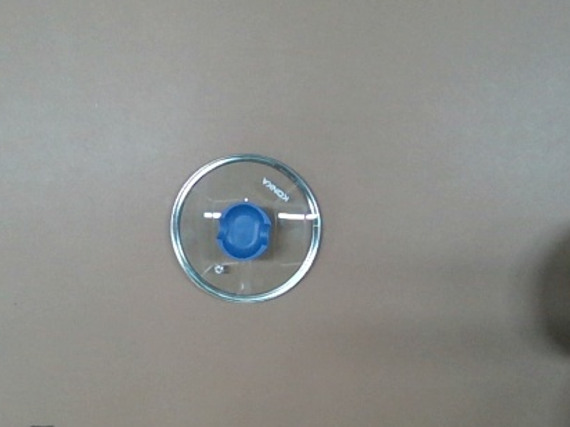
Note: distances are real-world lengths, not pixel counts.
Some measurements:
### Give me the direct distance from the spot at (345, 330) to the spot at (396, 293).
7.4 cm or so.

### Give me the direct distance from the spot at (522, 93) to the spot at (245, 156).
31.8 cm or so.

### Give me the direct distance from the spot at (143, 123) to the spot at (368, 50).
26.8 cm or so.

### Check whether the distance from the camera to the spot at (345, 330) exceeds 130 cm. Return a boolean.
False

